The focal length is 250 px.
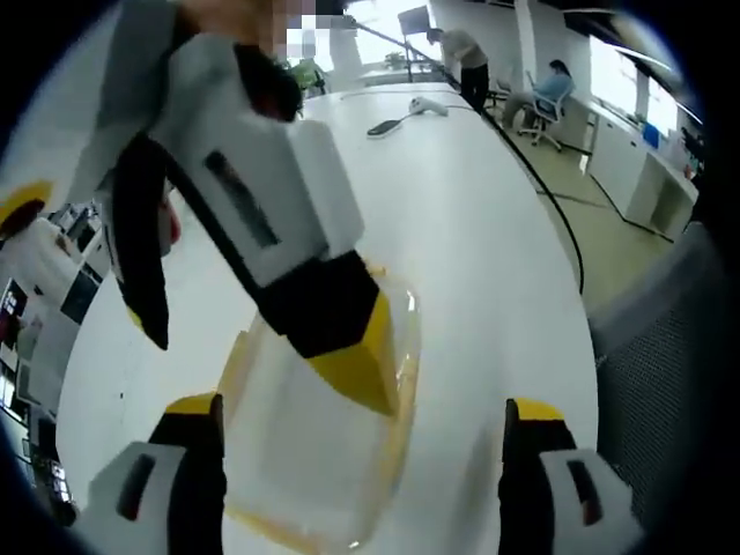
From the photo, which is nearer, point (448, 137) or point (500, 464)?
point (500, 464)

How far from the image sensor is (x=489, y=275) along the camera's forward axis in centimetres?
22.9

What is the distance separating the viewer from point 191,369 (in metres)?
0.220

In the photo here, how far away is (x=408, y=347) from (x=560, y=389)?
14.6cm

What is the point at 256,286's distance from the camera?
6.1 cm

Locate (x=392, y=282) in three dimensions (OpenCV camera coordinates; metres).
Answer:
(0.025, -0.004, 0.243)

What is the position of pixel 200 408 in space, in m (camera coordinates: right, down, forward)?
(-0.064, 0.047, 0.069)

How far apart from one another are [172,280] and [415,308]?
40.1 cm

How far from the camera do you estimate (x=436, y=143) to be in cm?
43.6

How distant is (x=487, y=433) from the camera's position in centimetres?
14.5

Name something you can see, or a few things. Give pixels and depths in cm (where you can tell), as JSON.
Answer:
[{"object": "black cable", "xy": [555, 197]}, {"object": "grey chair", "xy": [671, 383]}, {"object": "clear plastic container", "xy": [303, 468]}, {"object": "white table", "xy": [463, 231], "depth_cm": 27.1}]

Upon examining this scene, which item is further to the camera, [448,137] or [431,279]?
[448,137]

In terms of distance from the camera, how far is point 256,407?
0.614 feet

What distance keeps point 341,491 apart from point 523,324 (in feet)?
0.690

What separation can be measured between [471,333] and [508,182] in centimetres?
28.4

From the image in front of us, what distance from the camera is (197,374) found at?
21.6 cm

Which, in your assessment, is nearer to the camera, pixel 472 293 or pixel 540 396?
pixel 540 396

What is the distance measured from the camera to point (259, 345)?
22.5 centimetres
